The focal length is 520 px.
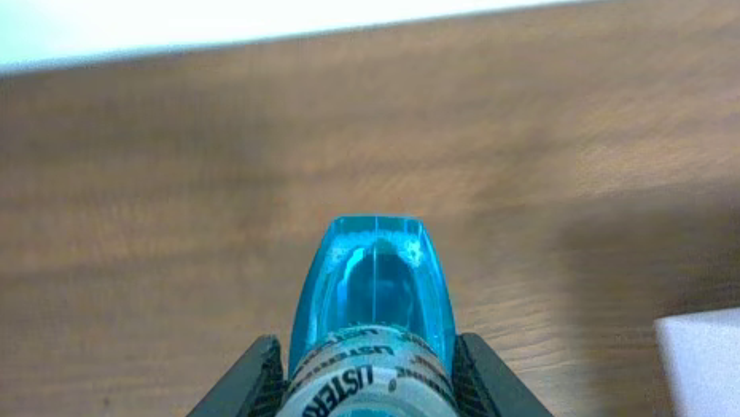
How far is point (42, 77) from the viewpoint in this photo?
37.5 centimetres

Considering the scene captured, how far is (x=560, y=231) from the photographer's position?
0.345 metres

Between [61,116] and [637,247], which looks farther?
[61,116]

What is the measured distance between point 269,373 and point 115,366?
30.7 centimetres

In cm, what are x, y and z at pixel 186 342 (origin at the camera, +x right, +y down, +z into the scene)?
(-11.9, 8.7, 34.2)

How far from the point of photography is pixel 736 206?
1.125ft

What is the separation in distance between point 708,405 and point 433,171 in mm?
210

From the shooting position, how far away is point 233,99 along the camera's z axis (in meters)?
0.367

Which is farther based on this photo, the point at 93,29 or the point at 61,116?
the point at 61,116

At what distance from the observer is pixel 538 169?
35.2 centimetres

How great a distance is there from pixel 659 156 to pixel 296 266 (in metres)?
0.259

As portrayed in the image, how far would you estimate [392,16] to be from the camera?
37.1cm

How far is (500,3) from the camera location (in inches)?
14.60

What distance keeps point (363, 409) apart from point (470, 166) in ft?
0.964

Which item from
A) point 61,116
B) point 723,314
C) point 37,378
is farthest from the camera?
point 61,116

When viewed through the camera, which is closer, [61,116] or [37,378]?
[37,378]

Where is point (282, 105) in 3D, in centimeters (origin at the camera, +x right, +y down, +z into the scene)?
(-6.2, -7.3, 36.5)

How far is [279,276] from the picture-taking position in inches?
13.64

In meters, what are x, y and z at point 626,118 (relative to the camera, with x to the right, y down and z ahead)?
(0.179, -0.063, 0.356)

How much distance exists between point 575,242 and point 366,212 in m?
0.140

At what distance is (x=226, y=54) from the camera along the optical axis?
373 mm

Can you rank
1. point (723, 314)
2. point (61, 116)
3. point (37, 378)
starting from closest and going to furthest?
point (723, 314)
point (37, 378)
point (61, 116)
